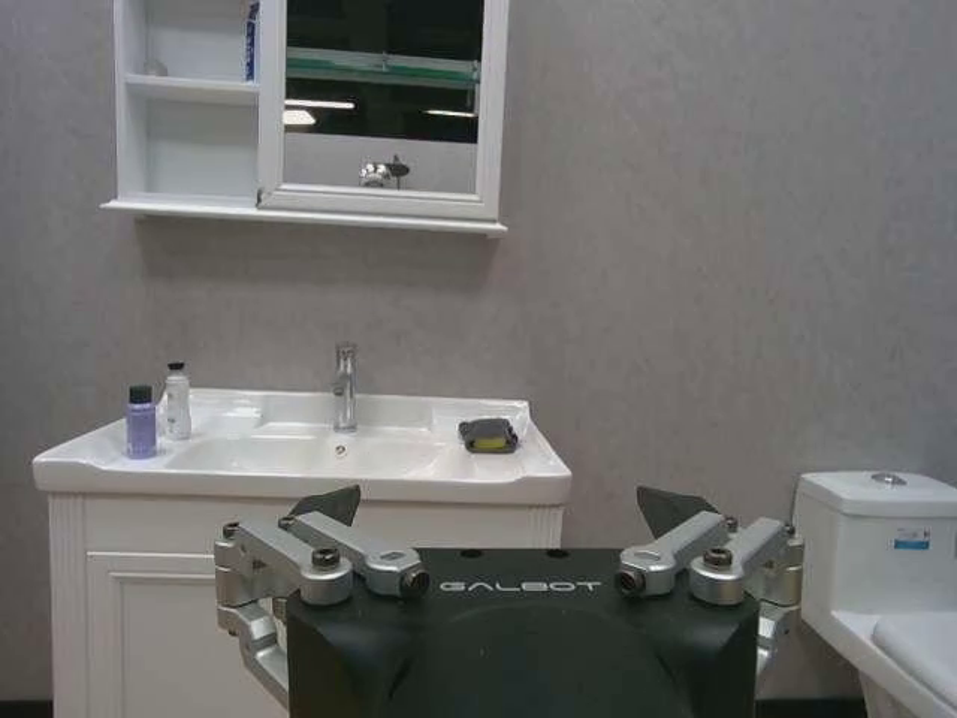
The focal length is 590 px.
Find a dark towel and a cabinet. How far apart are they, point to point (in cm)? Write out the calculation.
Dark towel: at (489, 434), depth ~ 116.6 cm
Cabinet: at (187, 135), depth ~ 123.0 cm
Offset in the image plane ~ 89.5 cm
Depth offset = 123.0 - 116.6 = 6.4 cm
Total distance = sqrt(offset in the image plane**2 + depth offset**2) = sqrt(89.5**2 + 6.4**2) = 89.7 cm
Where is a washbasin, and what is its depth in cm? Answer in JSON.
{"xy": [301, 476], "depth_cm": 85.6}
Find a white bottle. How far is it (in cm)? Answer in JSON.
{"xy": [177, 401], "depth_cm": 111.2}
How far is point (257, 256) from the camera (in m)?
1.275
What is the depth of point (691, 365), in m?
1.377
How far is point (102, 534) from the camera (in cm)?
86.3
